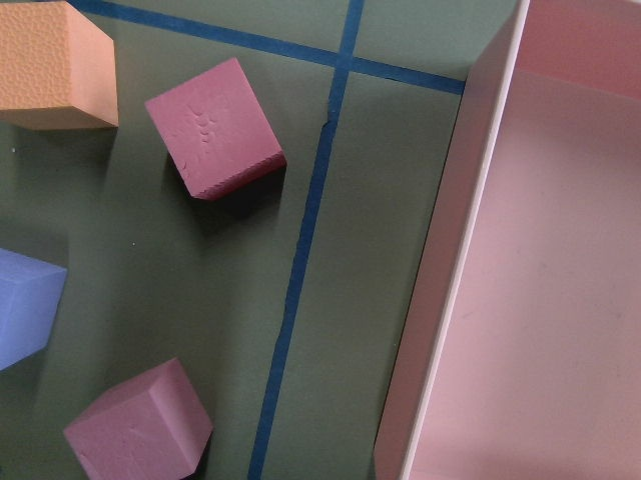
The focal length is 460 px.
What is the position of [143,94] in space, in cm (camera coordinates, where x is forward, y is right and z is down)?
(32.6, -12.5, -10.2)

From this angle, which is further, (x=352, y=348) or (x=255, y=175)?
(x=352, y=348)

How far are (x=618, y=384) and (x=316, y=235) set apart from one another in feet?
0.82

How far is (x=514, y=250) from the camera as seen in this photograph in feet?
1.10

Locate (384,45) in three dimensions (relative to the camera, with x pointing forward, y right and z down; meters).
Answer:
(0.327, 0.044, -0.136)

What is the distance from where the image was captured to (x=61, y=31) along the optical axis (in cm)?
26.5

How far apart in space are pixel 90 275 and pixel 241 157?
15.3cm

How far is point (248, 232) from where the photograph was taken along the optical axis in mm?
333

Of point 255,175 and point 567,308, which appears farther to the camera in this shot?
point 567,308

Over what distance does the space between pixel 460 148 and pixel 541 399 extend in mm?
199

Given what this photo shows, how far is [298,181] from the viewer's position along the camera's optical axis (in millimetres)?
331

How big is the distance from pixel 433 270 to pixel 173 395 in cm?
18.9

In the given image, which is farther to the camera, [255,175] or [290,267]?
[290,267]

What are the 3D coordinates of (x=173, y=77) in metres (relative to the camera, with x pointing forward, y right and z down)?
(0.325, -0.104, -0.113)

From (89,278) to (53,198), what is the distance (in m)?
0.06

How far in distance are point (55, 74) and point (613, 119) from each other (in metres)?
0.37

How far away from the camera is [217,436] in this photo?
1.123 ft

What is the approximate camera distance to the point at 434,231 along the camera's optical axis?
0.31 m

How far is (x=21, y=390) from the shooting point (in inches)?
13.28

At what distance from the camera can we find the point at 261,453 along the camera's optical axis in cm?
34.4

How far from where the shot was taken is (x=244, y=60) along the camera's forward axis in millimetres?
325
